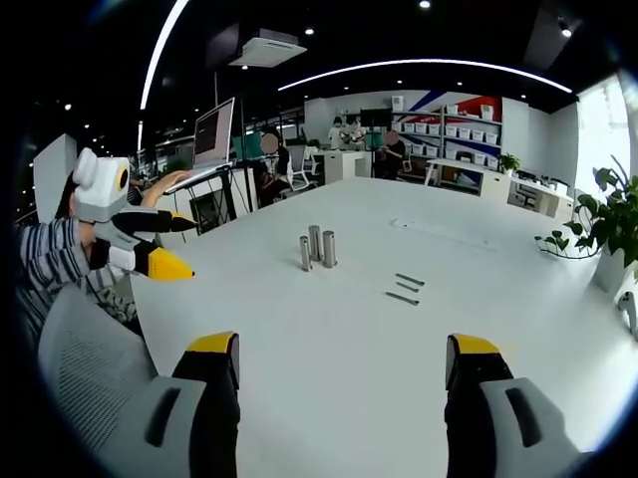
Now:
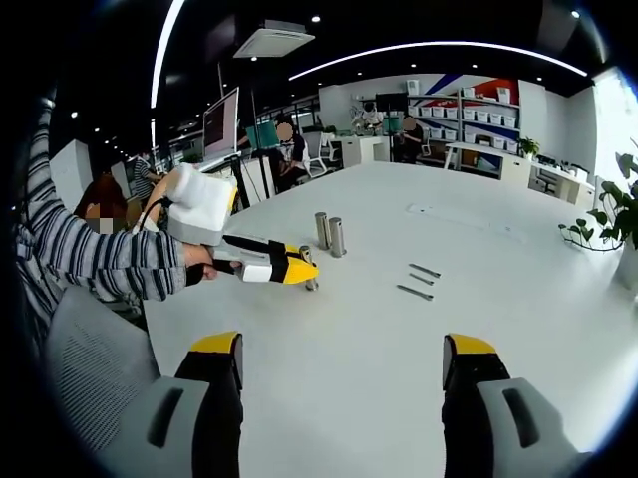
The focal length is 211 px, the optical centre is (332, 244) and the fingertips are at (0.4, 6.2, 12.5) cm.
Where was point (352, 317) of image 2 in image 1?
[345, 320]
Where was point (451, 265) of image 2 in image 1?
[434, 275]
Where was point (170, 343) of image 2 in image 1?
[164, 348]
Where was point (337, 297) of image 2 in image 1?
[328, 303]
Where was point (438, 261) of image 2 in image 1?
[422, 271]
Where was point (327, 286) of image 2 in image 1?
[318, 294]
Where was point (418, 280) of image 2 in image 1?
[404, 288]
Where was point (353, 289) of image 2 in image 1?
[345, 296]
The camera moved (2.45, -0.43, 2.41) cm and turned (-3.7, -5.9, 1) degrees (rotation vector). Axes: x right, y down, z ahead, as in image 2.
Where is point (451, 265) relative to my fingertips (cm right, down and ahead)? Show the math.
Match in image 1: (434, 275)
Lens distortion: too large to triangulate
Depth by eye ≈ 29.7 cm
Right of the camera ≈ 18.9 cm
Down from the camera ≈ 3.4 cm
Offset = (right, down, depth) − fingertips = (18.9, 3.4, 29.7) − (0.4, 6.2, 12.5) = (18.5, -2.8, 17.2) cm
Between the fingers? no
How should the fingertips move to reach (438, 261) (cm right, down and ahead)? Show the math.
Match in image 1: (422, 271)
Lens distortion: too large to triangulate
Depth by eye ≈ 30.9 cm
Right of the camera ≈ 17.0 cm
Down from the camera ≈ 2.8 cm
Offset = (right, down, depth) − fingertips = (17.0, 2.8, 30.9) − (0.4, 6.2, 12.5) = (16.6, -3.4, 18.4) cm
Between the fingers? no
